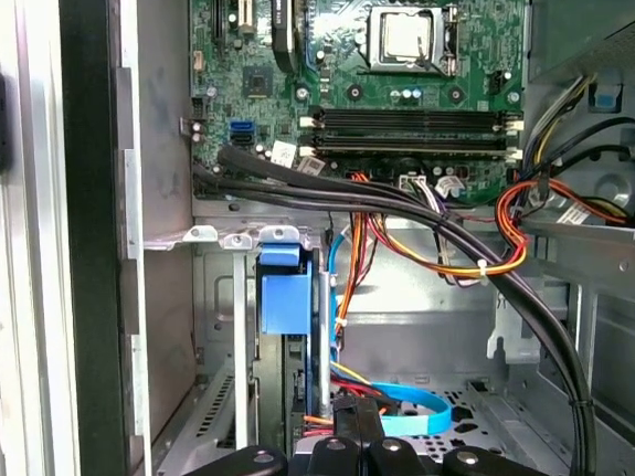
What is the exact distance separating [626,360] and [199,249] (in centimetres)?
30.9

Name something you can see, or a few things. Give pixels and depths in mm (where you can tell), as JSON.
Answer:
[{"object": "motherboard", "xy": [395, 72], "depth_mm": 318}, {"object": "light-blue flat cable", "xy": [442, 419]}, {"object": "disk", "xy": [283, 296], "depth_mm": 192}]

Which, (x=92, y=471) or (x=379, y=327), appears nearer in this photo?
(x=92, y=471)

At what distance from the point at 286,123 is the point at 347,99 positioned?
0.048 metres

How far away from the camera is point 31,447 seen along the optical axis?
0.358 metres

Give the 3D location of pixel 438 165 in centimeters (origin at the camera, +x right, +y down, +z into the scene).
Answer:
(9.0, -5.4, 32.0)

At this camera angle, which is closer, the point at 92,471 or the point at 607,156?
the point at 92,471

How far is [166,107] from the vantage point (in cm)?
28.0

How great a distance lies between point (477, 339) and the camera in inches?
13.96

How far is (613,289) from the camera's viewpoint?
0.718 feet

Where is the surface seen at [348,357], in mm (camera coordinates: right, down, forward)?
(25, 98, 356)

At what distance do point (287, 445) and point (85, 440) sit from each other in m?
0.086

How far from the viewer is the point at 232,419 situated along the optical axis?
0.265 m

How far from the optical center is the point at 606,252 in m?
0.225

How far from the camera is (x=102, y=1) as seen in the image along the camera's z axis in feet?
0.547

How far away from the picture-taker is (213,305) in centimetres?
34.9

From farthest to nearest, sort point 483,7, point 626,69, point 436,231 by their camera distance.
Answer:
1. point 483,7
2. point 626,69
3. point 436,231

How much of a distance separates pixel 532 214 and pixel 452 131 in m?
0.088
